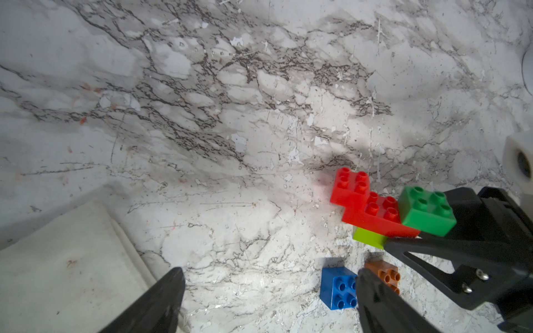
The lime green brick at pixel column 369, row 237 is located 125 millimetres from the end effector's fingertips.
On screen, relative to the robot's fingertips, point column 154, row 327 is lower.
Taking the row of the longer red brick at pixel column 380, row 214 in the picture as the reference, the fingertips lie below it.
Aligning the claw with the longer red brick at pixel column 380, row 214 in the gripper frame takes 99 millimetres right and 20 millimetres down.
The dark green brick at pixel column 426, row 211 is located 139 millimetres from the end effector's fingertips.
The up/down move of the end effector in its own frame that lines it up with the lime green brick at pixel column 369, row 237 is 45 millimetres down.
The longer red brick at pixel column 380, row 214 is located 123 millimetres from the end effector's fingertips.
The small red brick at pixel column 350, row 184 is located 113 millimetres from the end effector's fingertips.
